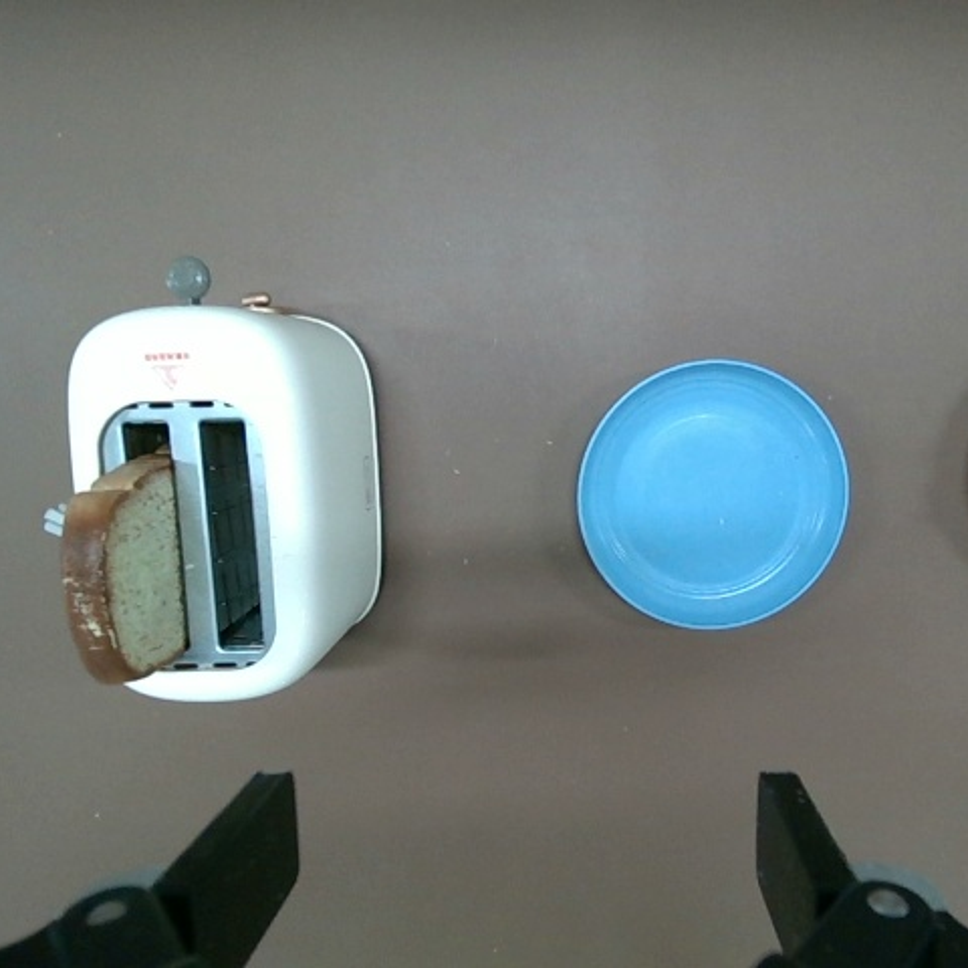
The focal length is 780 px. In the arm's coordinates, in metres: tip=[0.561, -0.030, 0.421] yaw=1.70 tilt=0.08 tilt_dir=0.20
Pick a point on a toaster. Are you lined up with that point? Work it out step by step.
Toaster: pixel (257, 398)
Spot straight below the gripper: (562, 477)
Gap right in the image ≈ -0.159 m
Gap up in the image ≈ 0.070 m
Image right, in the arm's axes = (cos(yaw), sin(yaw)) = (cos(1.70), sin(1.70)) = (-0.129, 0.992)
Image up, in the arm's axes = (-sin(yaw), cos(yaw)) = (-0.992, -0.129)
Move = gap right · image right + gap up · image up = -0.159 · (-0.129, 0.992) + 0.070 · (-0.992, -0.129) = (-0.049, -0.167) m
Target = tip + move = (0.561, -0.030) + (-0.049, -0.167) = (0.512, -0.197) m
Distance to move = √((-0.049)² + (-0.167)²) = 0.174 m
Lined up (within 0.02 m)? 0.174 ≥ 0.02, so no
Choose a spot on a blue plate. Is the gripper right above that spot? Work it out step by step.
Blue plate: pixel (714, 485)
Spot straight below the gripper: (562, 477)
Gap right in the image ≈ 0.114 m
Gap up in the image ≈ -0.008 m
Image right, in the arm's axes = (cos(yaw), sin(yaw)) = (cos(1.70), sin(1.70)) = (-0.129, 0.992)
Image up, in the arm's axes = (-sin(yaw), cos(yaw)) = (-0.992, -0.129)
Move = gap right · image right + gap up · image up = 0.114 · (-0.129, 0.992) + (-0.008) · (-0.992, -0.129) = (-0.007, 0.114) m
Target = tip + move = (0.561, -0.030) + (-0.007, 0.114) = (0.554, 0.084) m
Distance to move = √((-0.007)² + 0.114²) = 0.114 m
Lined up (within 0.02 m)? 0.114 ≥ 0.02, so no
